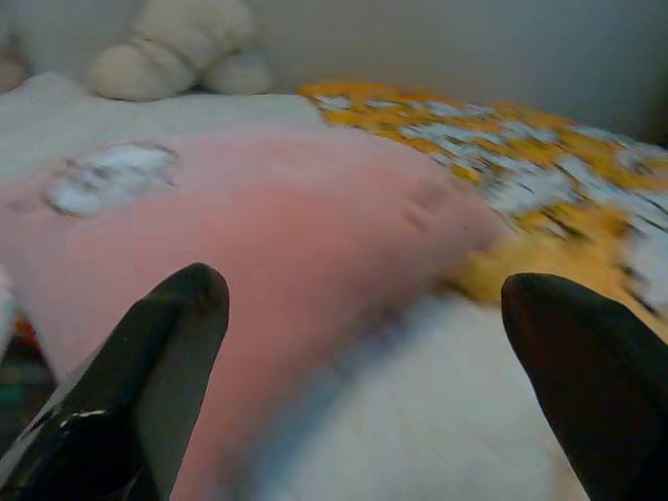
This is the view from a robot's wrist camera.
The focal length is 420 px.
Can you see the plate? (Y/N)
N.
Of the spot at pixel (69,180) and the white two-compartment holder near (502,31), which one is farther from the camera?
Not found.
